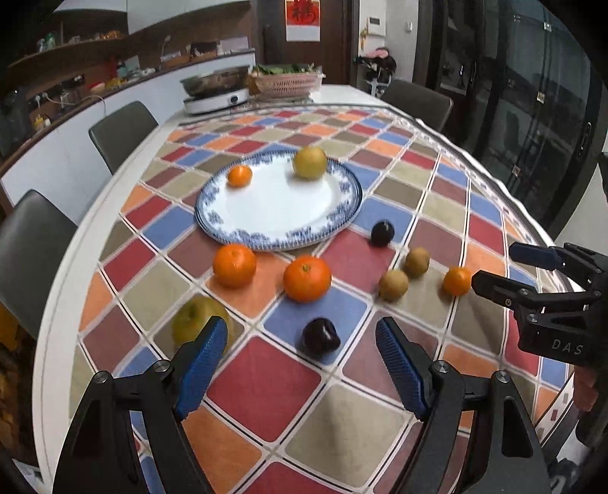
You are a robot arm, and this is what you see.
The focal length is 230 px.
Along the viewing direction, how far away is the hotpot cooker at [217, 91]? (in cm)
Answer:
60.0
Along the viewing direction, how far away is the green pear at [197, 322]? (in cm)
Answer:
14.5
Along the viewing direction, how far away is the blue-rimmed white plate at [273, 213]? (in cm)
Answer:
27.4
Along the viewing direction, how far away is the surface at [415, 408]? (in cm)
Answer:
6.2
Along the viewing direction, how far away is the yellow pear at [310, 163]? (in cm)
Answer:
29.4
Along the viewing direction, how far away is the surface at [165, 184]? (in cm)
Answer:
34.4
